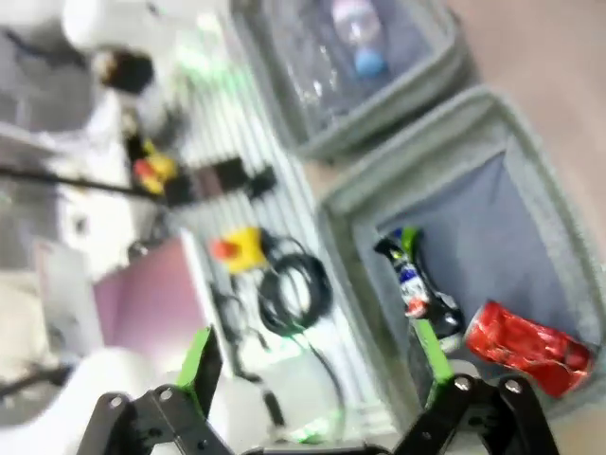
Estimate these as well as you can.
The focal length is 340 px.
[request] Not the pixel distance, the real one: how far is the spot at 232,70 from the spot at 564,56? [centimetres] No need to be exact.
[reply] The distance is about 68 cm.
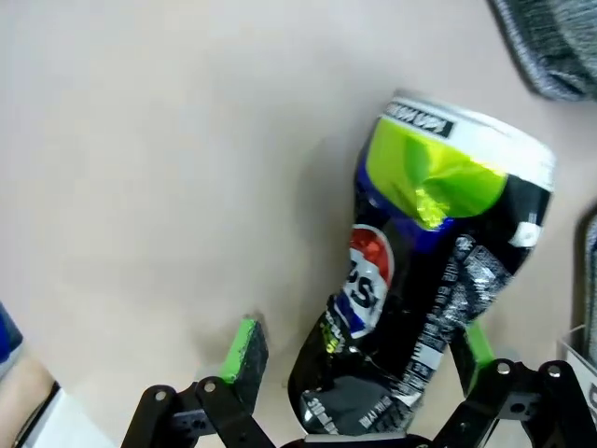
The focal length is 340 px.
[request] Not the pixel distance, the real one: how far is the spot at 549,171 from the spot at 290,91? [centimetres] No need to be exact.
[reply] The distance is about 9 cm.
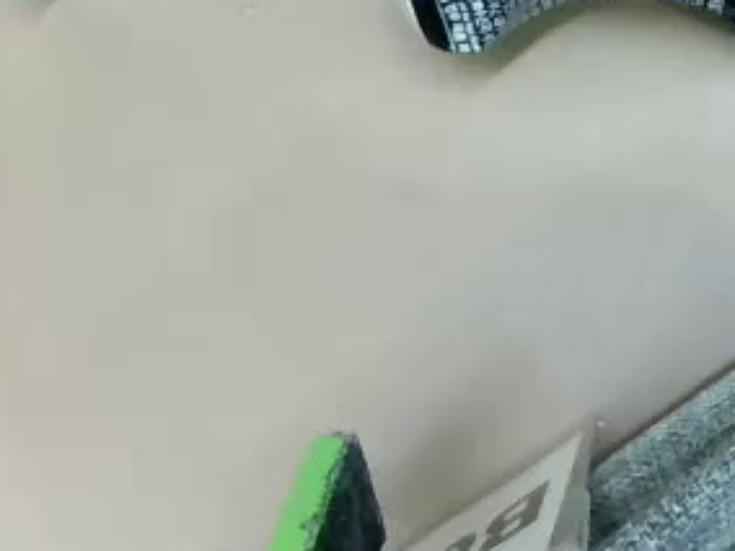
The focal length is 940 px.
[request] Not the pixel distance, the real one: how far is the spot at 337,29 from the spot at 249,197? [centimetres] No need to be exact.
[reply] The distance is about 6 cm.
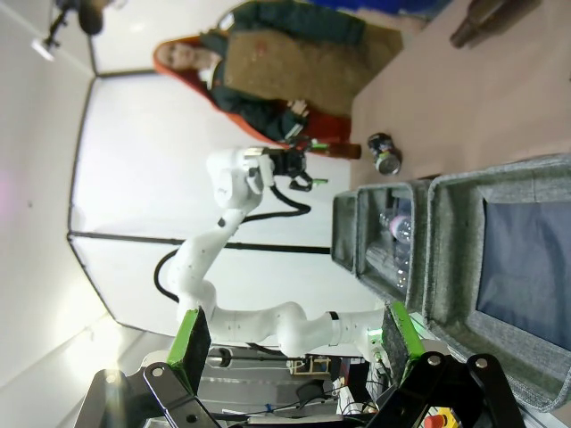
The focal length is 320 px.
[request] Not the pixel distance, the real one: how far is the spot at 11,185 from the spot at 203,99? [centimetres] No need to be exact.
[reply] The distance is about 123 cm.
